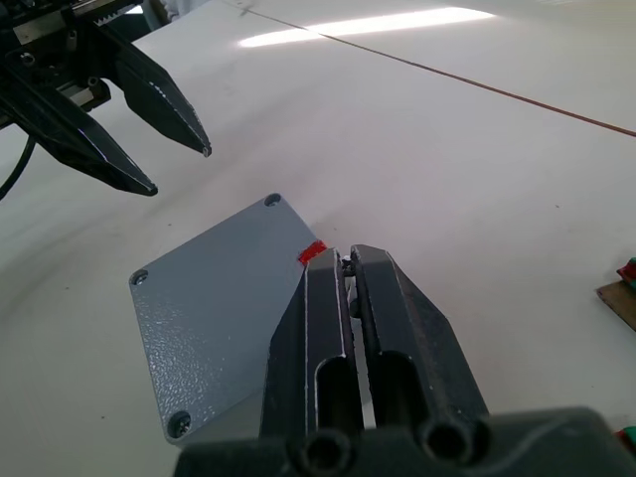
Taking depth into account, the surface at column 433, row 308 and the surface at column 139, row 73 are sixteen centimetres apart.
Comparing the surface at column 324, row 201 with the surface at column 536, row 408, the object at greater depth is the surface at column 324, row 201.
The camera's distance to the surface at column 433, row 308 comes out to eight centimetres.
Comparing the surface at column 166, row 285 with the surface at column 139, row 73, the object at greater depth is the surface at column 139, row 73.
